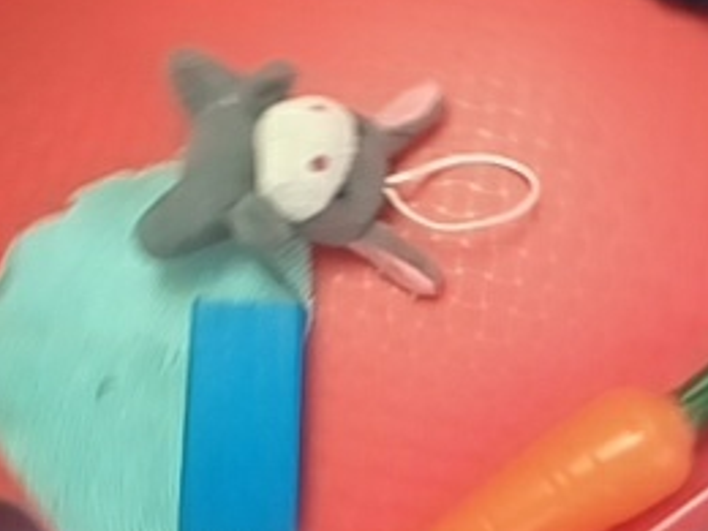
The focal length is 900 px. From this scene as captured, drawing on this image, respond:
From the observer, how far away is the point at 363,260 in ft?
0.844

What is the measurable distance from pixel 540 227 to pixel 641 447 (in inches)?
2.68

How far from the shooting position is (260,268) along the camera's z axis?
257 mm

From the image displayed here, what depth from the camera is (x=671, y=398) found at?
0.223 metres

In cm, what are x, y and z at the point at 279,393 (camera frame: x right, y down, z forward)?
(-1.9, 3.3, 23.7)

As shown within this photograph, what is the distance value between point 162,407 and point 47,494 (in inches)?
1.49

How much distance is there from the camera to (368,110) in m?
0.267

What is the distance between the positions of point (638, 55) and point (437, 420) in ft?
0.400

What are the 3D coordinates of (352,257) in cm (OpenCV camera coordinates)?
(-0.1, -0.2, 25.8)

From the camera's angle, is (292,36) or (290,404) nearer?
(290,404)

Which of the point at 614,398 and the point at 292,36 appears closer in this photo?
the point at 614,398

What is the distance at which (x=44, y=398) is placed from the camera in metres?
0.256

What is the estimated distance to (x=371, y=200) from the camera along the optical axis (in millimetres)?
241

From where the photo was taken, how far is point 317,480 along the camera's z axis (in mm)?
246

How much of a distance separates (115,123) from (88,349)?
2.74 inches

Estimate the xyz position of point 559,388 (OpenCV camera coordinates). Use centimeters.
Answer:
(5.5, 3.3, 24.2)

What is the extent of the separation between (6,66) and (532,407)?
0.634 ft

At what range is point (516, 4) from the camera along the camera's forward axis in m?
0.267

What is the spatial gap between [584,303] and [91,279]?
140 millimetres

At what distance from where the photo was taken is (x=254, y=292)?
10.06 inches
